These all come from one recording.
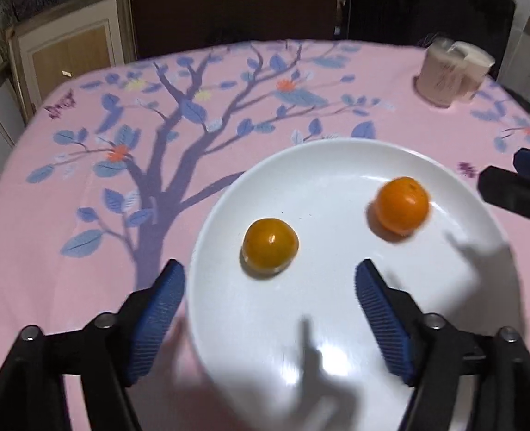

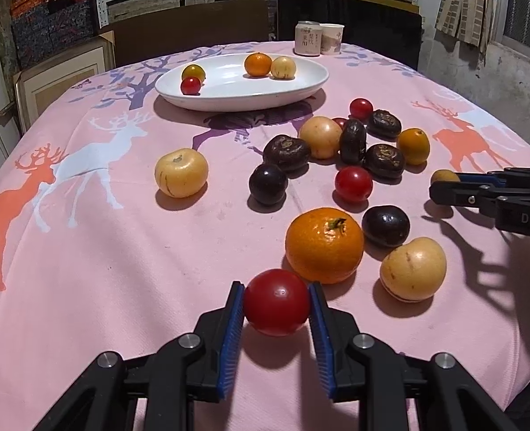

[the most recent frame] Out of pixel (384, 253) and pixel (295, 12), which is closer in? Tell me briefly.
I'd say pixel (384, 253).
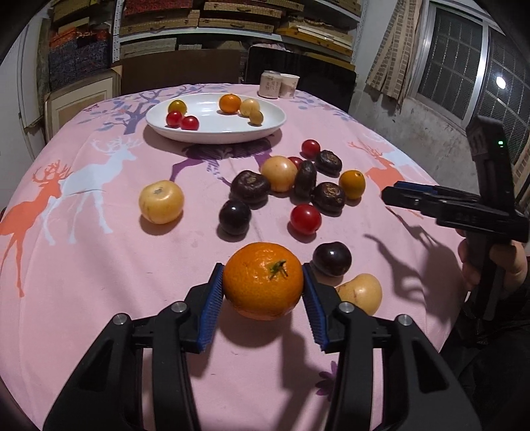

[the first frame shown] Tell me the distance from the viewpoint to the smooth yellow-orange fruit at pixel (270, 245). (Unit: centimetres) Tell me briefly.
Approximately 18.3cm.
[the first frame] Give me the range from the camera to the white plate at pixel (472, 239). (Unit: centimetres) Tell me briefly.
Looks like 20.5cm.
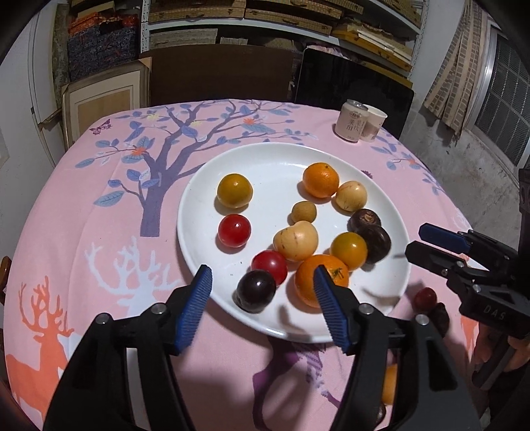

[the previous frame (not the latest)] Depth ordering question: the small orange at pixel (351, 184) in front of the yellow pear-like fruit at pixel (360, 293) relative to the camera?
no
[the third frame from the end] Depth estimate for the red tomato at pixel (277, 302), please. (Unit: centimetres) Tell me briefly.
Close to 10.6cm.
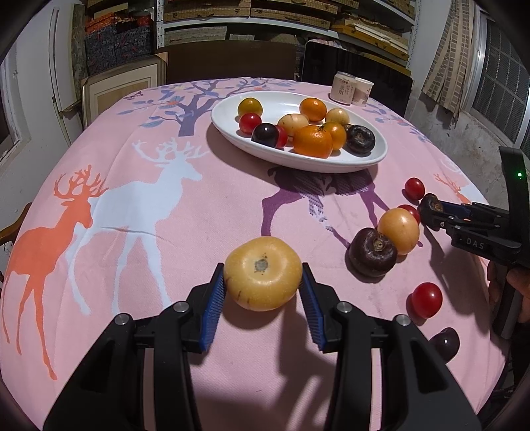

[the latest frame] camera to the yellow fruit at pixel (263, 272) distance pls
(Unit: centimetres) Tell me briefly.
About 9.9cm from the camera.
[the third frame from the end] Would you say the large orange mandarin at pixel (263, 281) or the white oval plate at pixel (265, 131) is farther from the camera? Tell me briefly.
The white oval plate sits farther back.
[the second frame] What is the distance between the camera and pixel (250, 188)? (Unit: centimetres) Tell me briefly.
20.1cm or so.
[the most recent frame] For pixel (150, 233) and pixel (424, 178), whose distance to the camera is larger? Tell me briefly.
Pixel (424, 178) is farther.
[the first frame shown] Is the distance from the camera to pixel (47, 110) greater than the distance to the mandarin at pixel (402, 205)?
yes
